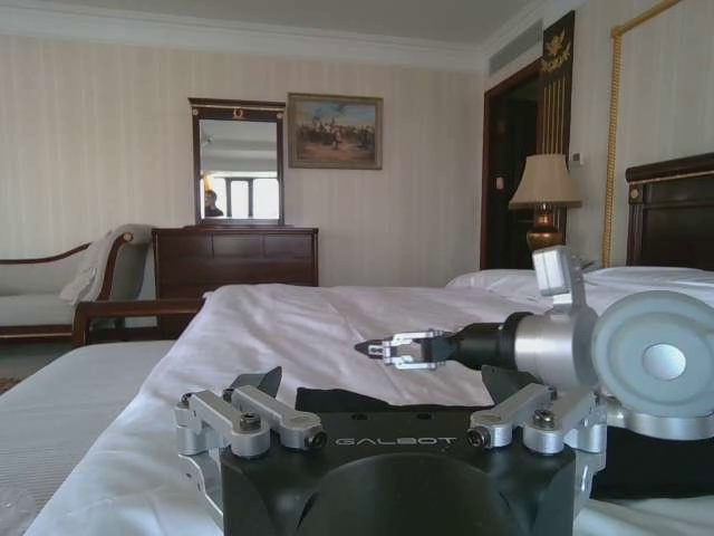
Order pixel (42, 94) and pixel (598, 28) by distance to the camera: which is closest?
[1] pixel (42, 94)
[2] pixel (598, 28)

[2] pixel (598, 28)

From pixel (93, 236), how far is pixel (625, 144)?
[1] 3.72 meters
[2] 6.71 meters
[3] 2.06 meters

[1] 3.72 meters

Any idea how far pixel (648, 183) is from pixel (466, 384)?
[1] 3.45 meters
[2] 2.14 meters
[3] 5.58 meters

[2] 2.14 meters

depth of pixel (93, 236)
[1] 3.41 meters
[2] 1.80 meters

[1] 3.41 meters

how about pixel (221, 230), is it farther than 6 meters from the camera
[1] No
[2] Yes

[1] No

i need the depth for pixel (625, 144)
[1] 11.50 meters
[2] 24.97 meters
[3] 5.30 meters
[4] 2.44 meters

[4] 2.44 meters

